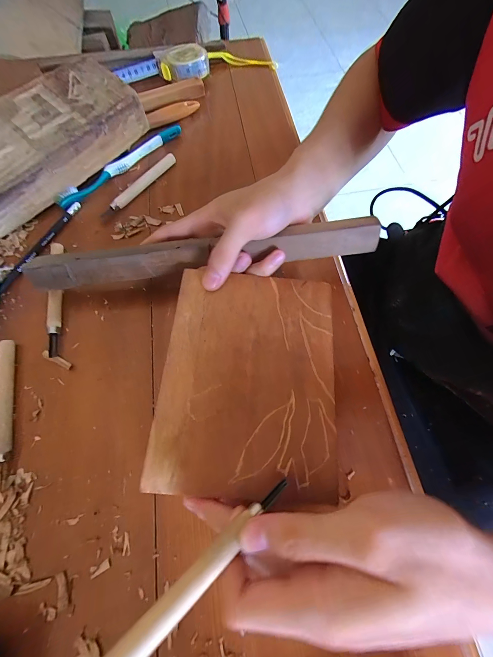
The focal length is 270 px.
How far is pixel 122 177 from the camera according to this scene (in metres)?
0.345

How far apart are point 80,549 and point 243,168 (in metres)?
0.421

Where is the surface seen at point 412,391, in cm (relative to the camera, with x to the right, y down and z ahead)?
(21.8, 8.2, 35.9)

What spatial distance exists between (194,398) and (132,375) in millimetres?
86

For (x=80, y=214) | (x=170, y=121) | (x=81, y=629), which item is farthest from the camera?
(x=170, y=121)

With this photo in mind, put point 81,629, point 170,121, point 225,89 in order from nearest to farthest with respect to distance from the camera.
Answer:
point 81,629
point 170,121
point 225,89

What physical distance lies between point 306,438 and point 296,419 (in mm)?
15

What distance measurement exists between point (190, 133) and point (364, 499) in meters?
0.444

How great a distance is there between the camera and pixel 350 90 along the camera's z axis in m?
0.292

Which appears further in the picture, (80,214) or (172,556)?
(80,214)

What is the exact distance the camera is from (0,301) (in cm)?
27.4

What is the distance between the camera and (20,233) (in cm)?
30.5

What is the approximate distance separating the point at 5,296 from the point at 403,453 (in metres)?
0.401

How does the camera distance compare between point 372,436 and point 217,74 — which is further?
point 217,74

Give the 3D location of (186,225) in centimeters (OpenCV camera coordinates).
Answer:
(-5.6, -9.6, 25.3)

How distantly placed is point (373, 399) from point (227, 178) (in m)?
0.310

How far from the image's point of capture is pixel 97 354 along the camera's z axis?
0.258 meters

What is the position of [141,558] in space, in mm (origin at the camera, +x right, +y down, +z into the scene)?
(-76, 165, 197)

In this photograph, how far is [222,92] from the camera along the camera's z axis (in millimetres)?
416

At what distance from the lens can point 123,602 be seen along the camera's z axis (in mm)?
187

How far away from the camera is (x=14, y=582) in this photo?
189mm

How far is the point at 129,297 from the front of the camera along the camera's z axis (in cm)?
28.1

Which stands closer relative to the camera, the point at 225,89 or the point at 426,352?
the point at 426,352
